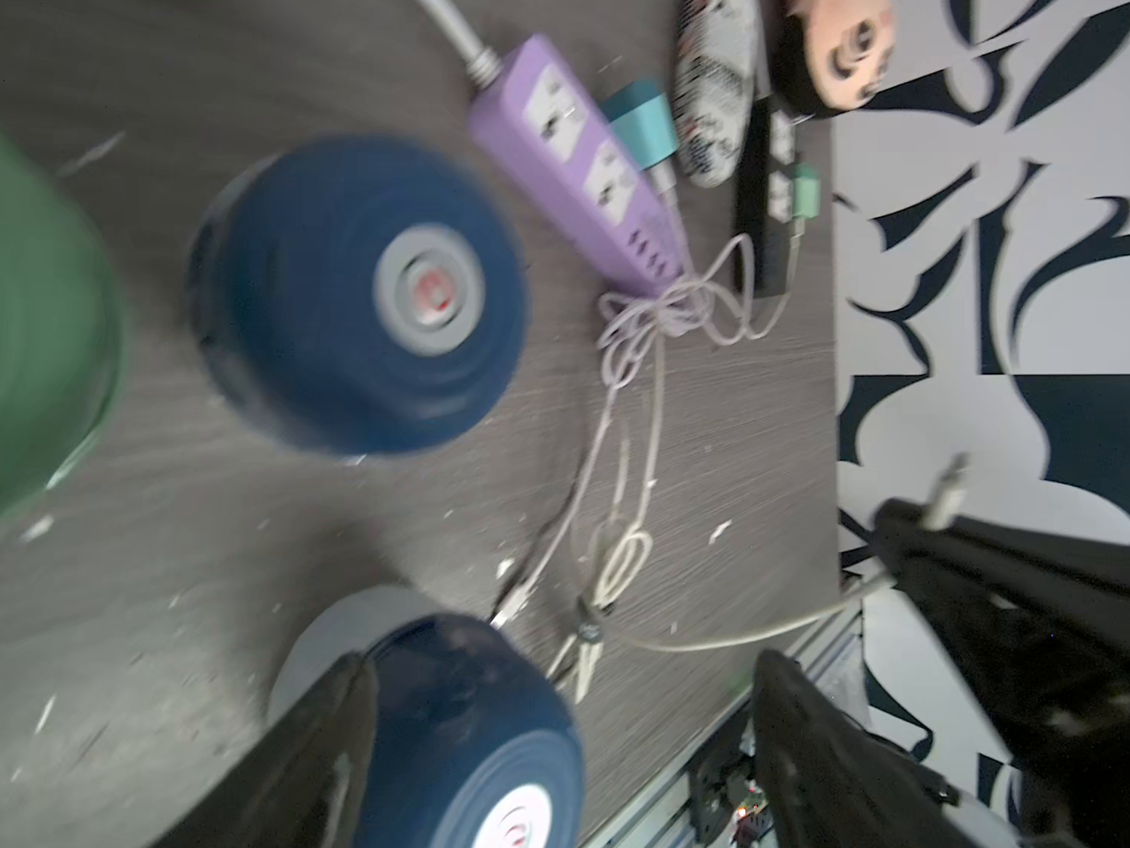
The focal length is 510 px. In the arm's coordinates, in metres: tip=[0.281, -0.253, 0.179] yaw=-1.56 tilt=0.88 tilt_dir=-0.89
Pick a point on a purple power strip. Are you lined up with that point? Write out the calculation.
Purple power strip: at (540, 127)
Spot straight below the gripper: (288, 535)
Offset right in the image ≈ 0.106 m
Offset up in the image ≈ 0.184 m
Image right, in the arm's axes = (cos(yaw), sin(yaw)) = (cos(-1.56), sin(-1.56)) = (0.011, -1.000)
Image up, in the arm's axes = (-sin(yaw), cos(yaw)) = (1.000, 0.011)
Move = offset right · image right + offset up · image up = 0.106 · (0.011, -1.000) + 0.184 · (1.000, 0.011) = (0.185, -0.104) m
Target = tip + move = (0.281, -0.253) + (0.185, -0.104) = (0.466, -0.357) m
Distance to move = √(0.185² + (-0.104)²) = 0.212 m
Lined up (within 0.02 m)? 0.212 ≥ 0.02, so no
